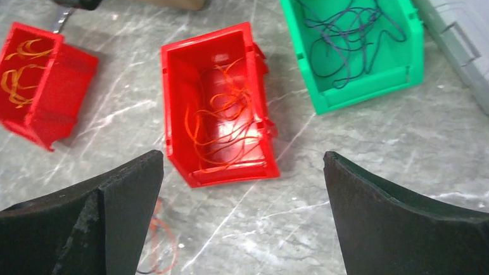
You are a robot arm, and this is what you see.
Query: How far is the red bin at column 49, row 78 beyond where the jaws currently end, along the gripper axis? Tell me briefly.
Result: Still 0.224 meters.
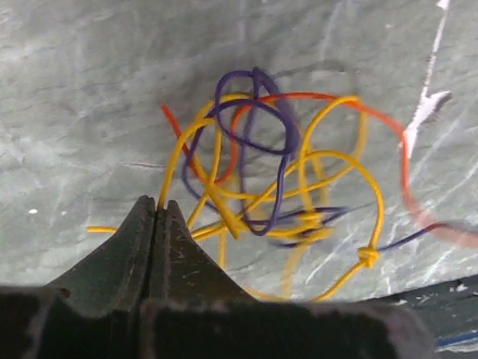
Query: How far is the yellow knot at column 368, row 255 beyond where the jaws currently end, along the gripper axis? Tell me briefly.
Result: Still 0.025 meters.
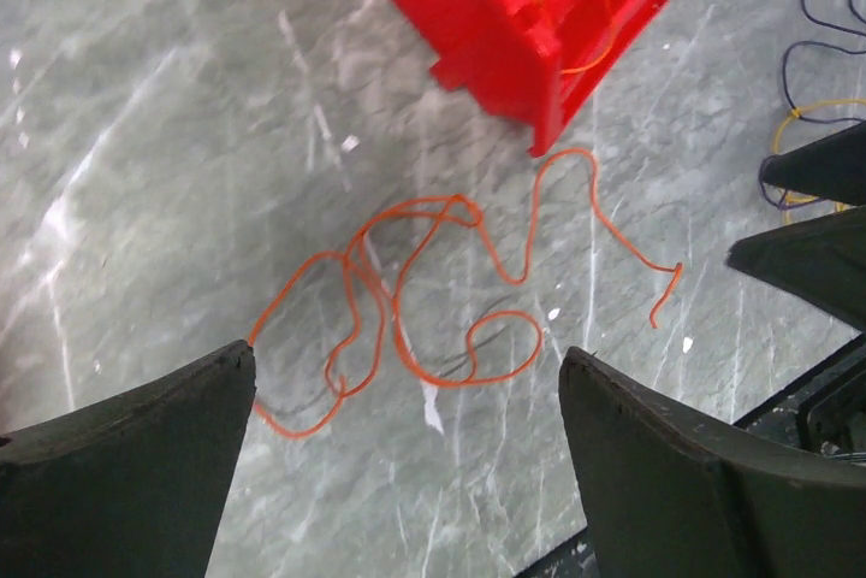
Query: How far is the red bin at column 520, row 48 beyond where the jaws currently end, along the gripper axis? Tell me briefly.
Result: Still 0.109 meters.
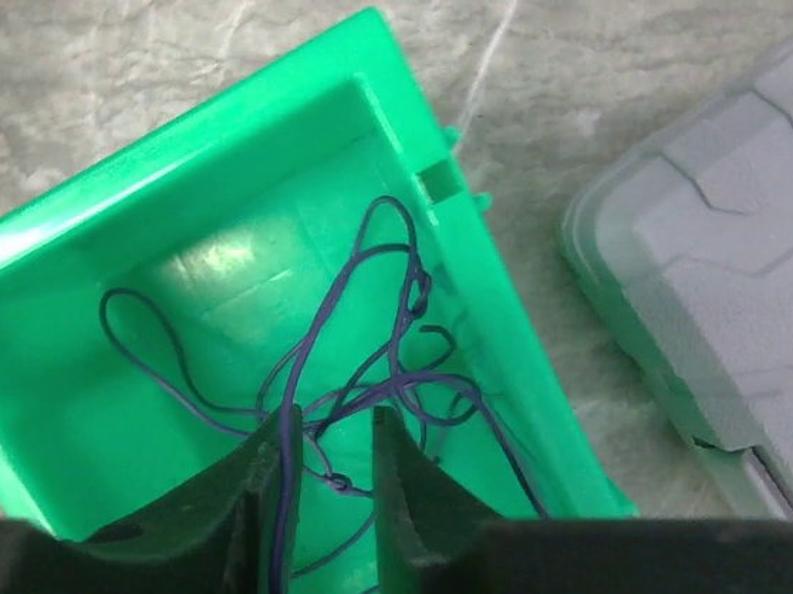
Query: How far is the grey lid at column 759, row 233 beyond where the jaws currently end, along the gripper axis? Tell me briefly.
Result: Still 0.033 meters.
